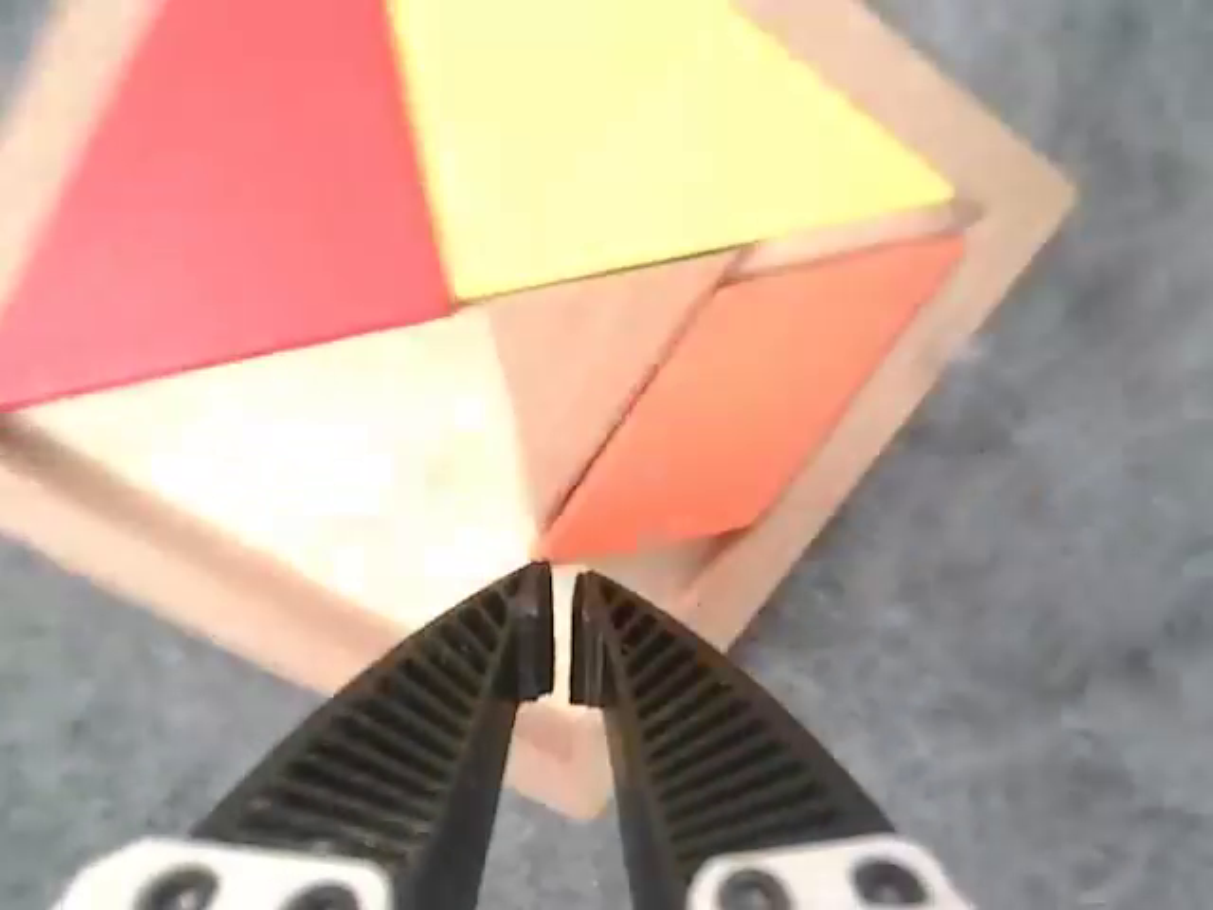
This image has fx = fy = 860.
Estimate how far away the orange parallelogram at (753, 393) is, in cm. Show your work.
True size ≈ 2.8 cm
Edges: (675, 334), (820, 444)
Apparent size = √((820 - 675)² + (444 - 334)²) = 182 px
Distance from the camera = focal length · true size / apparent size = 860 · 2.8 / 182 = 13.2 cm
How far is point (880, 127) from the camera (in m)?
0.117
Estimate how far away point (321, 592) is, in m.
0.134
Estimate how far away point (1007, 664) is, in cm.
15.0
